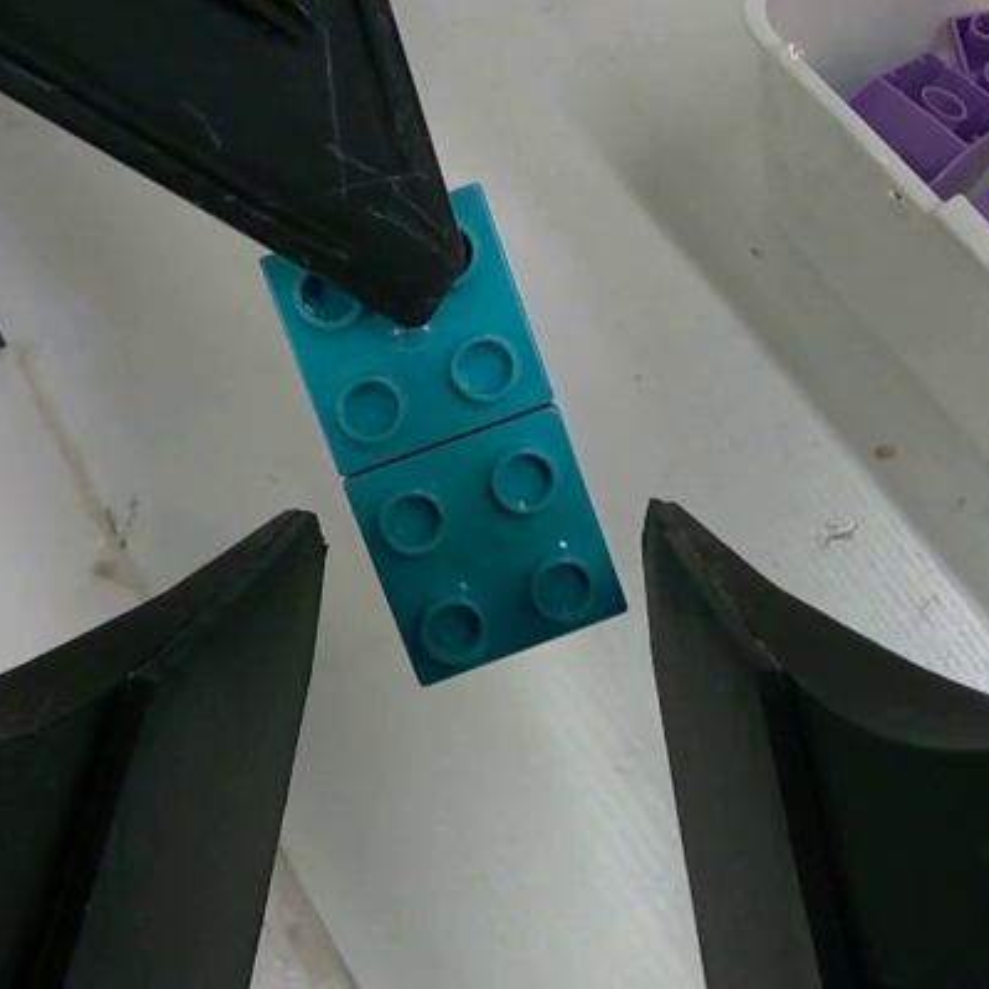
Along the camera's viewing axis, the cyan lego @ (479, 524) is 136 millimeters out.
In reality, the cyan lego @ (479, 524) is 31 millimeters wide.
